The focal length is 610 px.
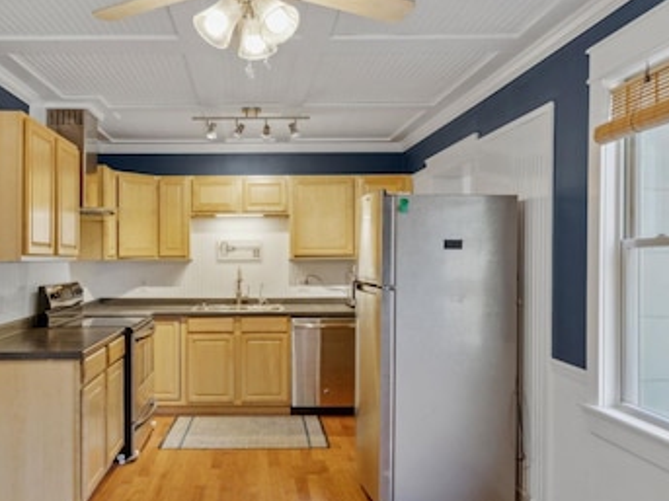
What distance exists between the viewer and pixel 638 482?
98.0 inches

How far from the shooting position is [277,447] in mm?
4404

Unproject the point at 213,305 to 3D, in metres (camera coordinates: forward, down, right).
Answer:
(5.82, 0.53, -1.19)

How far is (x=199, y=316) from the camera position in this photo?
5260 millimetres

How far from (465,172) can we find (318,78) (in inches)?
51.2

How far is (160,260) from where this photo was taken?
5.78 metres

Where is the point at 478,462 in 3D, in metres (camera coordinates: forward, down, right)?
(3.39, 1.15, 0.76)

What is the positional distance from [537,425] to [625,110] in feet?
5.40

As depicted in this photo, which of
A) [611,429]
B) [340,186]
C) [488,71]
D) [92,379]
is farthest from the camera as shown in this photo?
[340,186]

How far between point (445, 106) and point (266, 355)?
2.51m

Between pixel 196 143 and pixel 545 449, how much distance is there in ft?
13.0

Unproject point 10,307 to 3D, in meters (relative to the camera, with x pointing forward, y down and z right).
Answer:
(3.56, 0.35, -2.03)

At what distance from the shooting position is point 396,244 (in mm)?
3363

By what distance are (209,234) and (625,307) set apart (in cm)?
405

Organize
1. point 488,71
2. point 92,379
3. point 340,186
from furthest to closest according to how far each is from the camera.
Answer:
point 340,186 → point 488,71 → point 92,379

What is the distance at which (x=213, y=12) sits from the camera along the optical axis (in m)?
1.83

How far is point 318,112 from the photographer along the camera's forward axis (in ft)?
15.4

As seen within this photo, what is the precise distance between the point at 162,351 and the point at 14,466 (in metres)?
2.38

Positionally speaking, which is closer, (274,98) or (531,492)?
(531,492)

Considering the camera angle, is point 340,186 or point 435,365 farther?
point 340,186

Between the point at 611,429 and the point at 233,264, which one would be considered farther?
the point at 233,264

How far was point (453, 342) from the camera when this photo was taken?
341cm

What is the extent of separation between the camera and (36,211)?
317 cm
